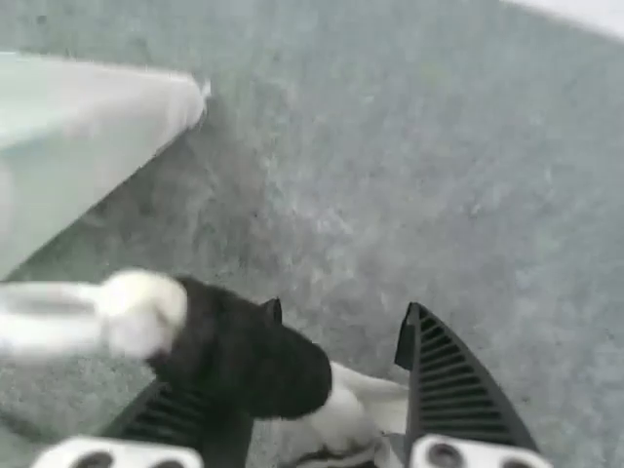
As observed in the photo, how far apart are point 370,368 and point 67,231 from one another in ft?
0.51

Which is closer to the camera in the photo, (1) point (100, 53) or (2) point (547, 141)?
(1) point (100, 53)

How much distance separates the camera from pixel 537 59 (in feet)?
1.08

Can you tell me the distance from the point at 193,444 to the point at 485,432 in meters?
0.05

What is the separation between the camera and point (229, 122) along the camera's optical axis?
24.9 centimetres

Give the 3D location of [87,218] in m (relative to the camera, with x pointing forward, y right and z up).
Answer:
(0.211, -0.112, 0.007)

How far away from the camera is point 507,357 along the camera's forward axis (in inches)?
8.88

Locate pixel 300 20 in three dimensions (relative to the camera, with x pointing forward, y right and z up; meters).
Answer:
(0.292, -0.014, 0.141)

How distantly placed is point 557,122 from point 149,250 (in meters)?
0.28

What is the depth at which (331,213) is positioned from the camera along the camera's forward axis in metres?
0.24

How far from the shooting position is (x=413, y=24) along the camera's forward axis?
0.32 metres

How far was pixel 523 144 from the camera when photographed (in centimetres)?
28.9

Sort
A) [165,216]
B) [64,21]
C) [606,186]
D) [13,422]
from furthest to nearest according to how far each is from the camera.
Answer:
1. [606,186]
2. [64,21]
3. [165,216]
4. [13,422]

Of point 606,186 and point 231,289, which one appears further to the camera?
point 606,186

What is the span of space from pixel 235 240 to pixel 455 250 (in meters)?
0.12

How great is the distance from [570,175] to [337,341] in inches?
7.58

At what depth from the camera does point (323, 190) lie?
9.61 inches

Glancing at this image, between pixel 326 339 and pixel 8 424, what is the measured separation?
13.3cm

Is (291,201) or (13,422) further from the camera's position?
(291,201)

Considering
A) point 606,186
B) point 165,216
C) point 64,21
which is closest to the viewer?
point 165,216

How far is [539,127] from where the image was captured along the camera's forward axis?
29.9cm

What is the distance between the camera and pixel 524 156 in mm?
285

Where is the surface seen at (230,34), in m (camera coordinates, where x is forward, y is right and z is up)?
(0.274, -0.057, 0.124)
